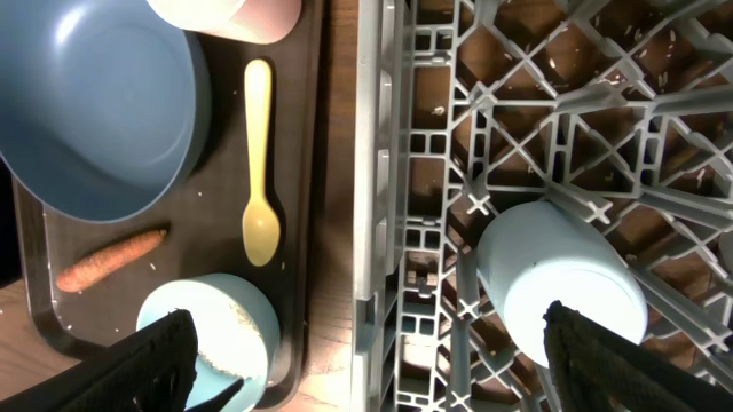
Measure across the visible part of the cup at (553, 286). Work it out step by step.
True size ≈ 5.9 cm
Edges: (500, 315), (616, 254)
Apparent size = √((616 − 500)² + (315 − 254)²) = 131 px
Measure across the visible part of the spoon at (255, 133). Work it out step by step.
True size ≈ 15.9 cm
Edges: (252, 62), (263, 264)
Apparent size = √((263 − 252)² + (264 − 62)²) = 202 px
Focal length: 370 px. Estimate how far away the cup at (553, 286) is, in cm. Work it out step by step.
Distance = focal length × true size ÷ apparent size = 370 × 5.9 ÷ 131 = 16.7 cm
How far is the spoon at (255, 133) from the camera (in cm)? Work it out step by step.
Distance = focal length × true size ÷ apparent size = 370 × 15.9 ÷ 202 = 29.1 cm
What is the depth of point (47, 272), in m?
0.377
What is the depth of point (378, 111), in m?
0.179
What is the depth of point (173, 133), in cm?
31.0
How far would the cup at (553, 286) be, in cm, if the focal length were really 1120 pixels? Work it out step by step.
Distance = focal length × true size ÷ apparent size = 1120 × 5.9 ÷ 131 = 50.4 cm
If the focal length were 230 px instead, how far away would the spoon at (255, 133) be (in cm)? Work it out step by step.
Distance = focal length × true size ÷ apparent size = 230 × 15.9 ÷ 202 = 18.1 cm
